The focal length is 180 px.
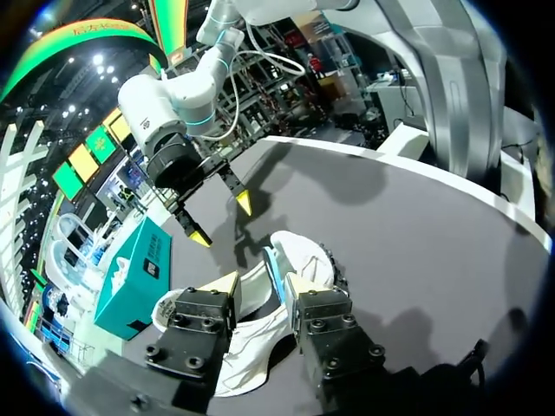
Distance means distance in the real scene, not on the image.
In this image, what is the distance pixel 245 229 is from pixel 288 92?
2.607 m

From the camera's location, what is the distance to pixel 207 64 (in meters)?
0.343

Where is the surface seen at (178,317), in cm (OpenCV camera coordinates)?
(-4.2, 5.0, 6.5)

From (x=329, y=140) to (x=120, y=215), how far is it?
6.068 metres

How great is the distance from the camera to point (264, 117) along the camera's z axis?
231.1 centimetres

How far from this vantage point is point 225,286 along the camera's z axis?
91 mm

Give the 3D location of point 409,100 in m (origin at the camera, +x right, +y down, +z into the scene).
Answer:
(0.724, -0.558, 0.630)

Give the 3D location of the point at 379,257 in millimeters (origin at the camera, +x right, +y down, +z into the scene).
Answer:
(153, 72, 222)

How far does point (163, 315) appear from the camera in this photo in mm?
137

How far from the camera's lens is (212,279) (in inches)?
14.63

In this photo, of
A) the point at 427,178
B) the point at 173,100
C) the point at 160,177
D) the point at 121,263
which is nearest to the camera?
the point at 160,177

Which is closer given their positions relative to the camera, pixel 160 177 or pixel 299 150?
pixel 160 177

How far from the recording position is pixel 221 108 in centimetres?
191.7

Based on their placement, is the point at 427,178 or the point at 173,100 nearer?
the point at 427,178

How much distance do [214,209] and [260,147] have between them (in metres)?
0.394

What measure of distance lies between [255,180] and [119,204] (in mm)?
6397

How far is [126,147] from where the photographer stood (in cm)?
166.1

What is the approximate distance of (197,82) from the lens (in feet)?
1.056

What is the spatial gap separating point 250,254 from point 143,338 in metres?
0.436

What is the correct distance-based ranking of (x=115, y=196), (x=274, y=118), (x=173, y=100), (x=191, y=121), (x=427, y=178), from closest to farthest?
(x=427, y=178)
(x=173, y=100)
(x=191, y=121)
(x=274, y=118)
(x=115, y=196)

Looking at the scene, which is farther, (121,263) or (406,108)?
(406,108)

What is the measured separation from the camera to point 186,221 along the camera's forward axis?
0.288 metres

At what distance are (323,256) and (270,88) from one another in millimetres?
2458
